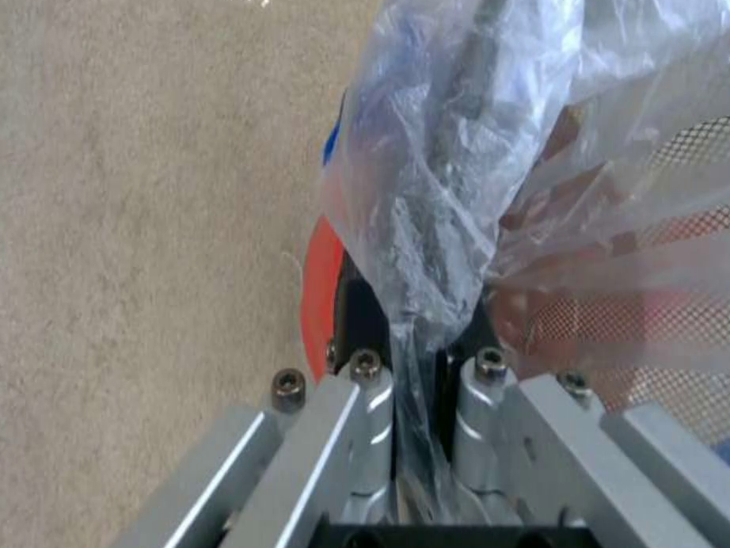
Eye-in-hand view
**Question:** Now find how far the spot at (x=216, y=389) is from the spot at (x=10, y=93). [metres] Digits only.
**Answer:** 0.281

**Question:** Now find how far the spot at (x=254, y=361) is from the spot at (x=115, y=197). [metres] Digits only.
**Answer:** 0.181

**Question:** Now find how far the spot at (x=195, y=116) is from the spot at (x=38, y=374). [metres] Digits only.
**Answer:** 0.234

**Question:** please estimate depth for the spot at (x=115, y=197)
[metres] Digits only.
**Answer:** 0.376

